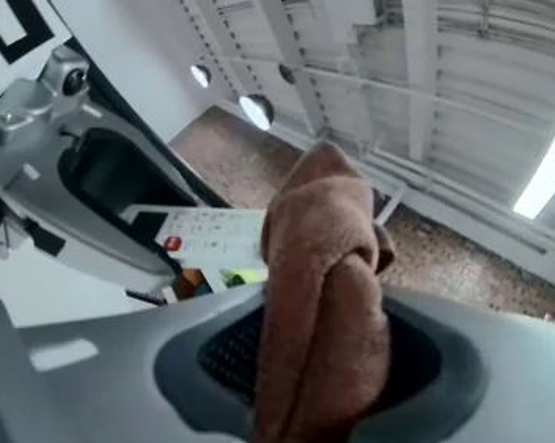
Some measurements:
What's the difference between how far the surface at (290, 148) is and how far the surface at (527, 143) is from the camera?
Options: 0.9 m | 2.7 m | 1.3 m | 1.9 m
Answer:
2.7 m
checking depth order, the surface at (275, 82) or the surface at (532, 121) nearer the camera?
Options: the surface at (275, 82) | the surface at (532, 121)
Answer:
the surface at (532, 121)
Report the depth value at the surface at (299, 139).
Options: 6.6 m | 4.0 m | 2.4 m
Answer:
4.0 m
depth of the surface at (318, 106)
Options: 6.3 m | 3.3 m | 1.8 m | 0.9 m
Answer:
3.3 m
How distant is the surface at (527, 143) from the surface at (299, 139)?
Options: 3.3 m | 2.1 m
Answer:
3.3 m
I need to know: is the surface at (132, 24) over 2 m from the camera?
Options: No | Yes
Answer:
Yes
